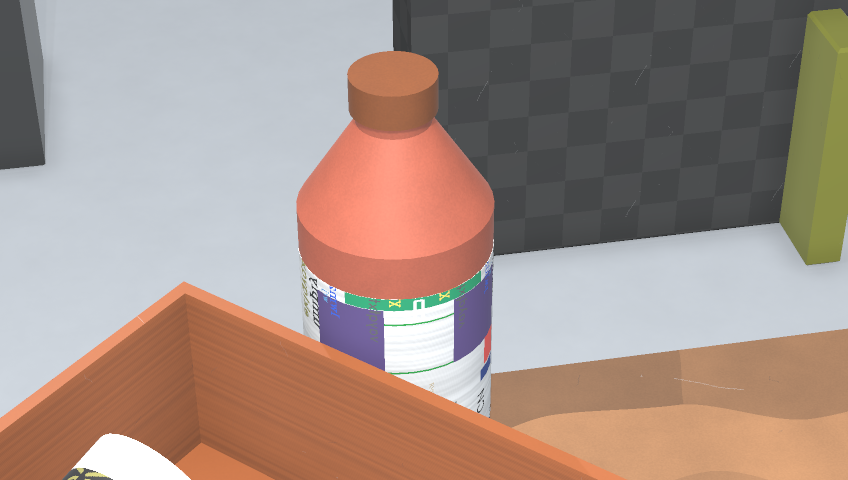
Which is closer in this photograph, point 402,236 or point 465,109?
point 402,236

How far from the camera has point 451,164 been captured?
580 mm

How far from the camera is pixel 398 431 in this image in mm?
592

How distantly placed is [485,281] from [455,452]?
6.2 centimetres

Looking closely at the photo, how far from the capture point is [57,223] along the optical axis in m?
2.215

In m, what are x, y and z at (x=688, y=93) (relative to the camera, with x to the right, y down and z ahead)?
(0.314, -0.174, 2.062)

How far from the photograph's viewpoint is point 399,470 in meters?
0.602

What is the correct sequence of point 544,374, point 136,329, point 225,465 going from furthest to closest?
point 544,374
point 225,465
point 136,329

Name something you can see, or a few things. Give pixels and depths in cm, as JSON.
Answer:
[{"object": "bottle", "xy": [400, 238], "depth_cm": 57.1}]

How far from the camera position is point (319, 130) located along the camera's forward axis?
239.5 cm

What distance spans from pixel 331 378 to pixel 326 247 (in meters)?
0.050

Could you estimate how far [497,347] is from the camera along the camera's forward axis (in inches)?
78.95

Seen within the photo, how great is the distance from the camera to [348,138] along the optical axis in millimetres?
579

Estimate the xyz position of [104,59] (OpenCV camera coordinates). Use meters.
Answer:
(-0.472, -0.266, 2.560)

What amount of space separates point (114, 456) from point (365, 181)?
120 millimetres

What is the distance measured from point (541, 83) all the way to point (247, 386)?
141.9 cm

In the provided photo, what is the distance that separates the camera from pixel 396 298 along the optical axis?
58.1 centimetres

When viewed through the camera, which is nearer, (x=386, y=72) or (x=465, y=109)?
(x=386, y=72)
